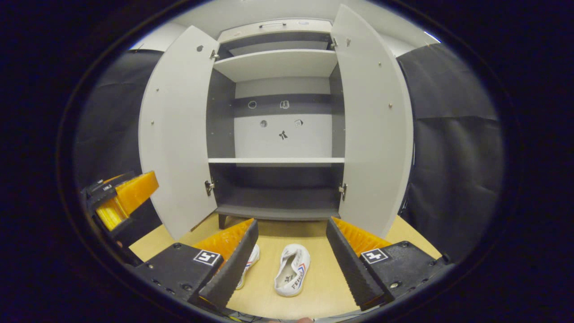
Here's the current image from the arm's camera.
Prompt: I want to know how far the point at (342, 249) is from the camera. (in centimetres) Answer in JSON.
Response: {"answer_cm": 8.9}

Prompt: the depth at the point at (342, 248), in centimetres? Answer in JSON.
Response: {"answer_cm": 8.9}

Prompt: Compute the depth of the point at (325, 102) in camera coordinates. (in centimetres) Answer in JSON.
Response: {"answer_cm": 55.7}

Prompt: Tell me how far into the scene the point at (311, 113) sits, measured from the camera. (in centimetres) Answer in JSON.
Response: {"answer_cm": 57.3}

